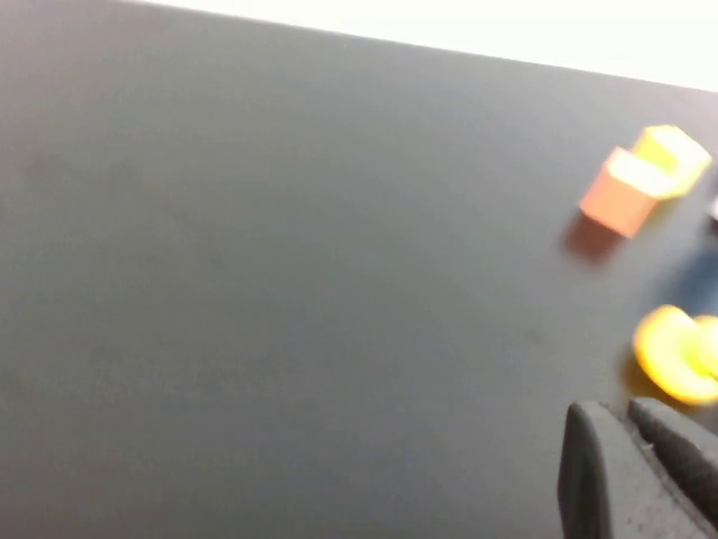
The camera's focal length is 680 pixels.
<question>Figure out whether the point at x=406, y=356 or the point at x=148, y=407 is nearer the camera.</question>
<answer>The point at x=148, y=407</answer>
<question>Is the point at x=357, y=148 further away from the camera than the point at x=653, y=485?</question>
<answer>Yes</answer>
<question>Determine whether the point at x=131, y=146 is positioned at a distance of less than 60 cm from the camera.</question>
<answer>Yes</answer>
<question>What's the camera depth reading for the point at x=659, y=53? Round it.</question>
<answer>71 cm</answer>
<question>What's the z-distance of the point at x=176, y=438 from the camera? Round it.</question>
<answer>27 cm</answer>
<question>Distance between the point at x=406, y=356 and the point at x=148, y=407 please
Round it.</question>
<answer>12 cm</answer>
